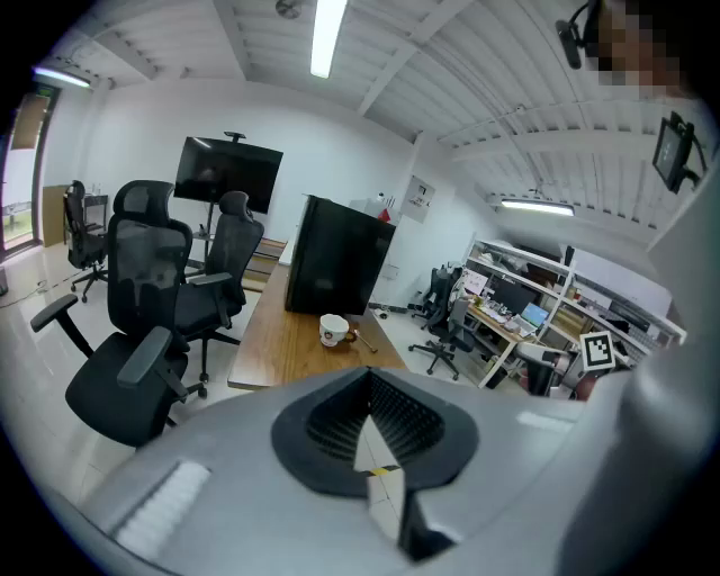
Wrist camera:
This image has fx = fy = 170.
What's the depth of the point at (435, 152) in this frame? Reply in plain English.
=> Estimated at 211 cm.
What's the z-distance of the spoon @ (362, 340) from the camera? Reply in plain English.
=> It's roughly 70 cm from the lens.
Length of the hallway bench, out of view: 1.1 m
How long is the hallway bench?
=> The hallway bench is 1.1 m long.
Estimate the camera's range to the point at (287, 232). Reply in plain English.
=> Somewhere near 209 cm.
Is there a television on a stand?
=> Yes, a large black screen is on a stand near the wall.
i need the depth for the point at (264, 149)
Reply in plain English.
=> 139 cm.
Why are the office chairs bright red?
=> The office chairs are actually black, not red.
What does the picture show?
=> A wide-angle view of a bright office with black mesh chairs, a wooden table holding a mug and a large black box-like object, and desks and shelves in the background.
